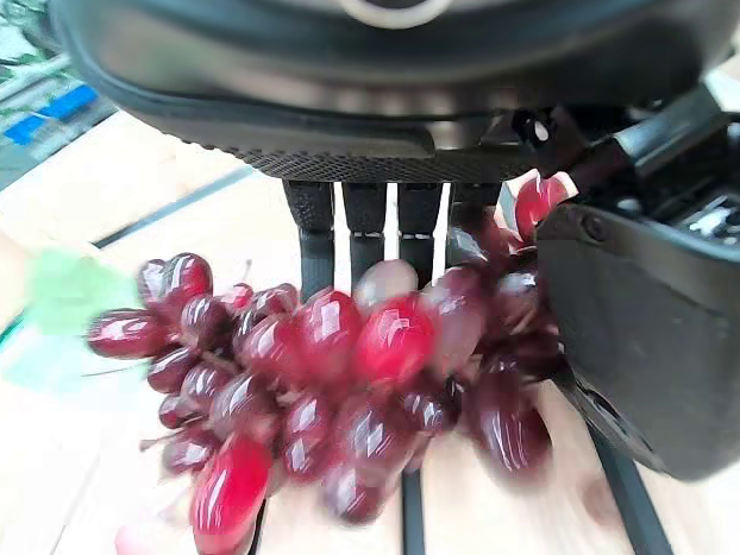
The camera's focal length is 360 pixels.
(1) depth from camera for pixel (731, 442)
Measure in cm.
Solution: About 6.6 cm.
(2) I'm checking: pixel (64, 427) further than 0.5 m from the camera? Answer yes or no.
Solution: No.
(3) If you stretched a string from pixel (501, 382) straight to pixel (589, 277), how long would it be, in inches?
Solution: About 2.0 in.
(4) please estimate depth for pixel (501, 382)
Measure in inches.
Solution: About 4.2 in.
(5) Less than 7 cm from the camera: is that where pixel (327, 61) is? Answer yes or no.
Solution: Yes.
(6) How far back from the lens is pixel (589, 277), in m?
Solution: About 0.066 m.
